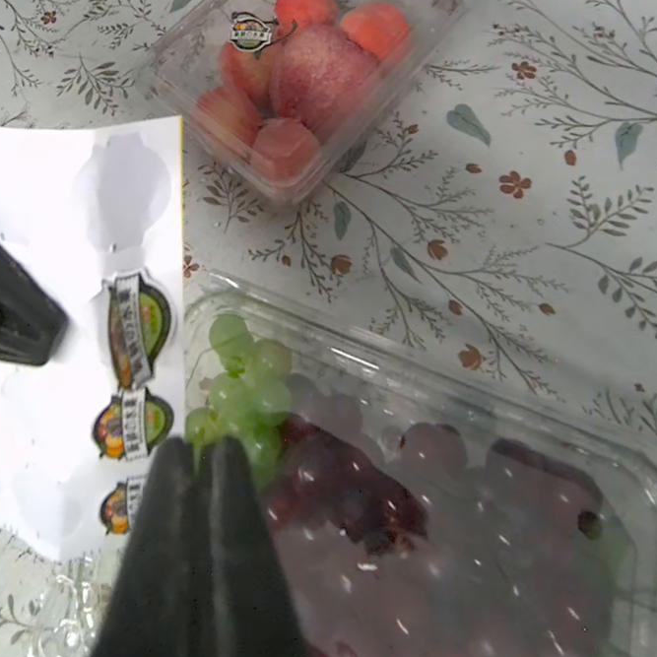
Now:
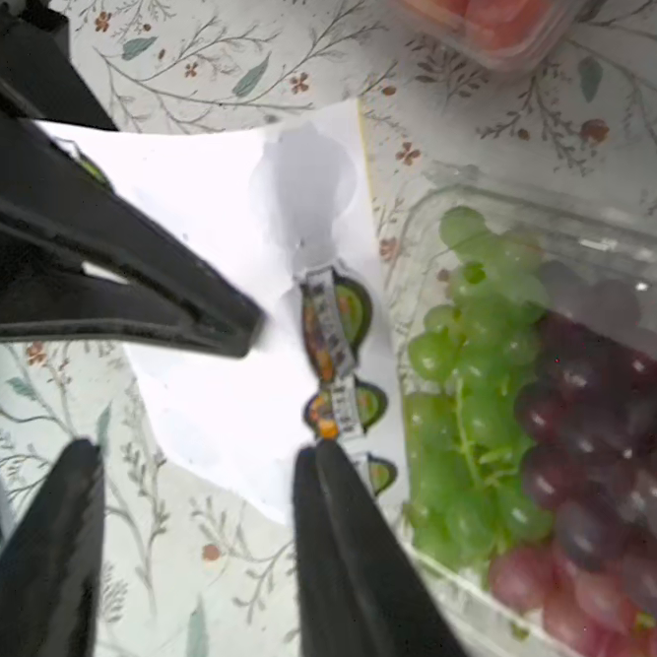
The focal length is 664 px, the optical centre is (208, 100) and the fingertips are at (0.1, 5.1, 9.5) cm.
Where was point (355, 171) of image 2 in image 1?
[170, 186]
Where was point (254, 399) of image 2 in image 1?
[43, 419]
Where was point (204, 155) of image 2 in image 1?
[33, 150]
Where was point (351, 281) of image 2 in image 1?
[155, 290]
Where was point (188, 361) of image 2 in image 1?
out of view
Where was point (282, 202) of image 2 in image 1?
[101, 205]
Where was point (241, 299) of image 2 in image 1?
[49, 303]
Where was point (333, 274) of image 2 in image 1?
[139, 281]
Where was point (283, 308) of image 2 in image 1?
[89, 313]
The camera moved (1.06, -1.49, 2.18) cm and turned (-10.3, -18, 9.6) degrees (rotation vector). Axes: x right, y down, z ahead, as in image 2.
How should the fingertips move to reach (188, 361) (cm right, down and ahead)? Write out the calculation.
Match in image 1: out of view, so can't triangulate
Depth ~ 15.9 cm
Right of the camera ~ -0.5 cm
Down from the camera ~ 5.9 cm
From the fingertips = (right, down, depth) - fingertips = (-0.5, 5.9, 15.9) - (0.1, 5.1, 9.5) = (-0.6, 0.8, 6.4) cm
Would the fingertips close on that exact spot? no
